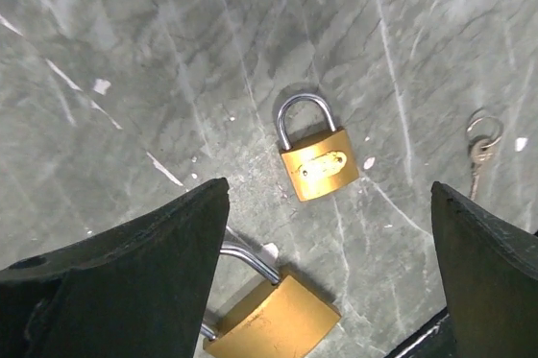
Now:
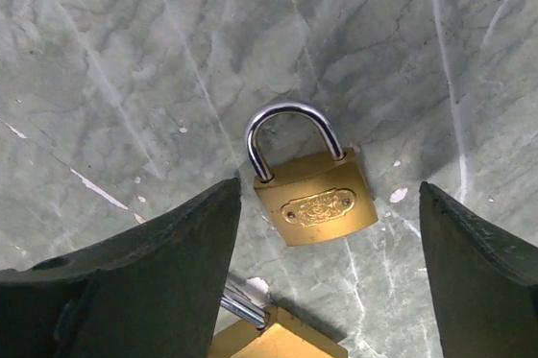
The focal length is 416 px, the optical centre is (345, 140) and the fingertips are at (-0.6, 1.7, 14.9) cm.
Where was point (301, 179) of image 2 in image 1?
[311, 146]
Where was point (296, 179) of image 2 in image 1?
[309, 145]
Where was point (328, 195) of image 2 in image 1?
[329, 156]
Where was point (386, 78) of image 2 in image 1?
[359, 80]
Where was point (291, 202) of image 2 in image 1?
[305, 162]
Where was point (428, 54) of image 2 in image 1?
[382, 64]
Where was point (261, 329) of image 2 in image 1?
[275, 284]
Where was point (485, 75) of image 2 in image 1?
[414, 77]
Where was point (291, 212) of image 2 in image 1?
[305, 170]
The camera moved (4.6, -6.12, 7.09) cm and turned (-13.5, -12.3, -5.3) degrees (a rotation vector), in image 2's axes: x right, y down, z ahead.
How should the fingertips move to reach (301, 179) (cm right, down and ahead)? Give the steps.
Match in image 1: (311, 146)
Lens distortion: small
Corrected for the turn = (311, 146) rotated by (13.5, 12.3, 5.3) degrees = (406, 47)
Disparity in y = 47 - 179 = -132 px
Pixels from centre = 47 - 140 = -93 px
Depth = (focal length × move down - pixels from centre × move ahead) / disparity = (416 × (-6.12) - (-93) × 7.09) / (-132) = (-2545.92 - (-659.37)) / (-132) = -1886.55 / (-132) = 14.3 cm
Right of the camera = (x - centre x) × depth / focal length = (301 - 345) × 14.3 / 416 = -1.5 cm
Down from the camera = (y - centre y) × depth / focal length = (179 - 140) × 14.3 / 416 = 1.3 cm
From the fingertips = (right, down, depth) - fingertips = (-1.5, 1.3, 14.3) - (-0.6, 1.7, 14.9) = (-0.9, -0.4, -0.6) cm
Between the fingers? yes
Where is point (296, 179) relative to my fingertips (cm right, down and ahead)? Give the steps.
Match in image 1: (309, 145)
Lens distortion: small
Corrected for the turn = (309, 145) rotated by (13.5, 12.3, 5.3) degrees = (404, 46)
Disparity in y = 46 - 179 = -133 px
Pixels from centre = 46 - 140 = -94 px
Depth = (focal length × move down - pixels from centre × move ahead) / disparity = (416 × (-6.12) - (-94) × 7.09) / (-133) = (-2545.92 - (-666.46)) / (-133) = -1879.46 / (-133) = 14.1 cm
Right of the camera = (x - centre x) × depth / focal length = (296 - 345) × 14.1 / 416 = -1.7 cm
Down from the camera = (y - centre y) × depth / focal length = (179 - 140) × 14.1 / 416 = 1.3 cm
From the fingertips = (right, down, depth) - fingertips = (-1.7, 1.3, 14.1) - (-0.6, 1.7, 14.9) = (-1.1, -0.4, -0.8) cm
Between the fingers? yes
